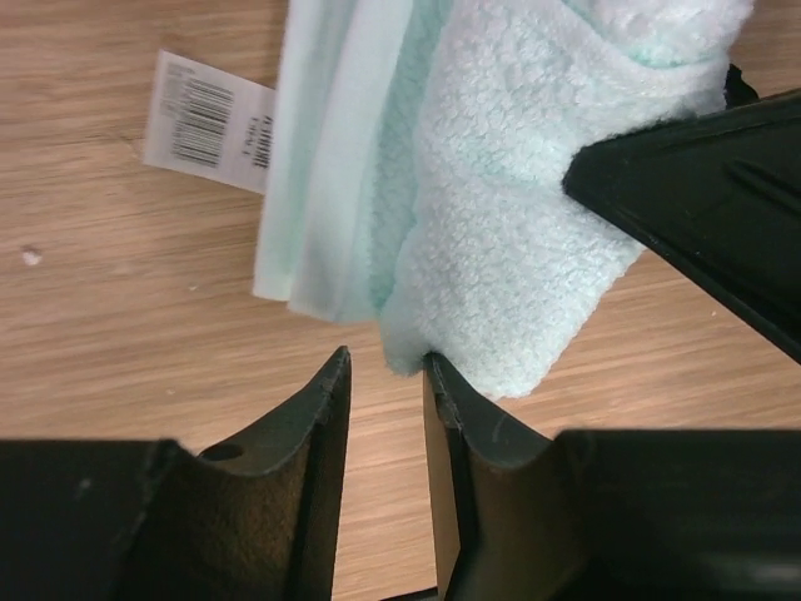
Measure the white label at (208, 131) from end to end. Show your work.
Actual size ≈ 3.0 cm
Endpoints: (198, 176), (224, 71)
Size in pixels = √((224 - 198)² + (176 - 71)²) = 108 px
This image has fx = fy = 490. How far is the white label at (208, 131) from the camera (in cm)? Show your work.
Distance from the camera = focal length × actual size / size in pixels = 490 × 3.0 / 108 = 13.6 cm
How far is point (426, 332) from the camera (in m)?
0.150
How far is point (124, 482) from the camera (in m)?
0.032
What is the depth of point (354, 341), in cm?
18.0
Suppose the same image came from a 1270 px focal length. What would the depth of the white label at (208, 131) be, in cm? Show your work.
Distance from the camera = focal length × actual size / size in pixels = 1270 × 3.0 / 108 = 35.3 cm
